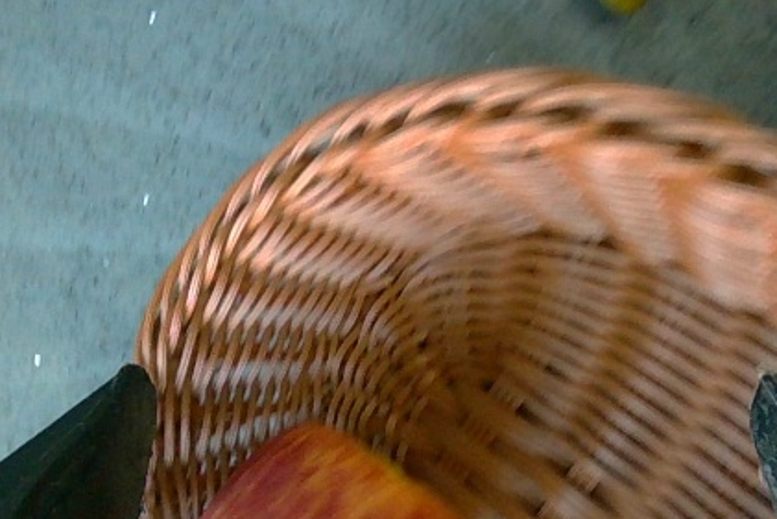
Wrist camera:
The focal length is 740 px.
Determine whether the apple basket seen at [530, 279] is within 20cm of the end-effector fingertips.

Yep.

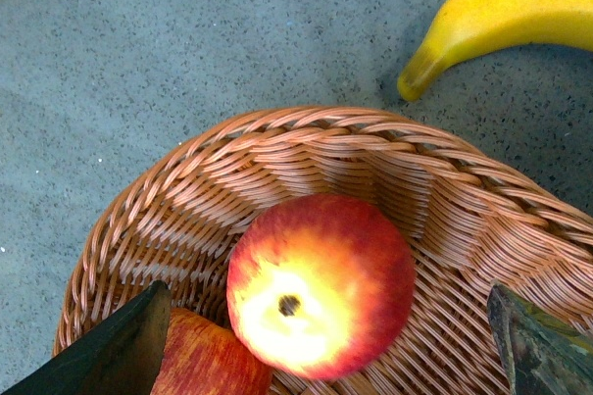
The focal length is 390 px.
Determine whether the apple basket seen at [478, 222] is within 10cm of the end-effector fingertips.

Yep.

